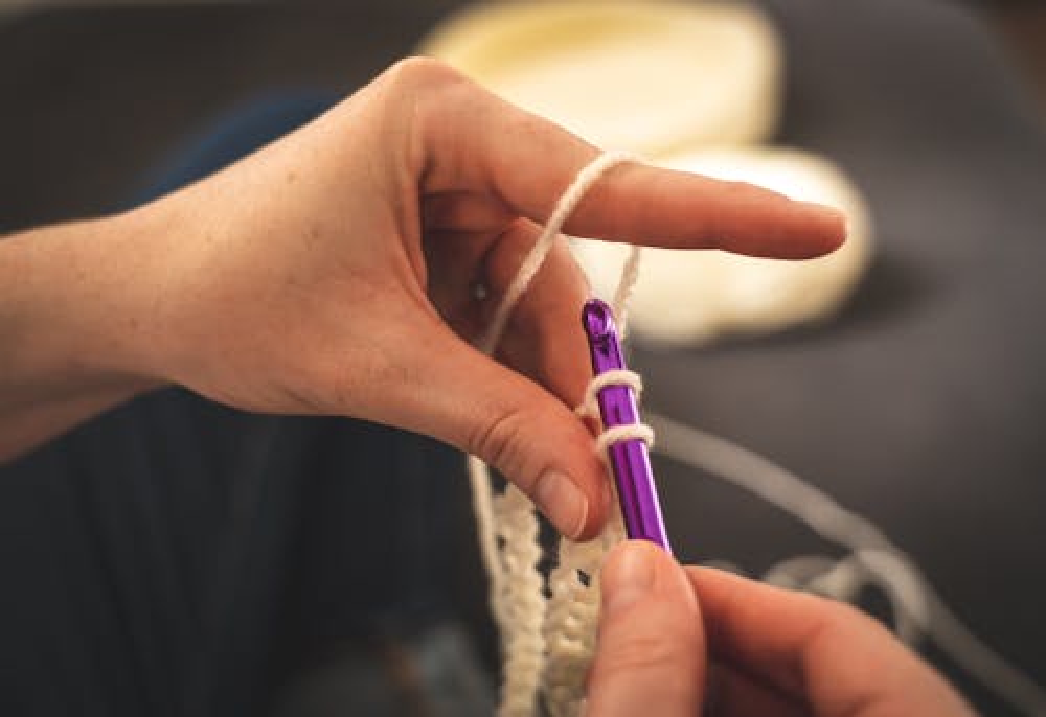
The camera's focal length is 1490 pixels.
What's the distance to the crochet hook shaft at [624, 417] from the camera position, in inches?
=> approx. 10.5 in
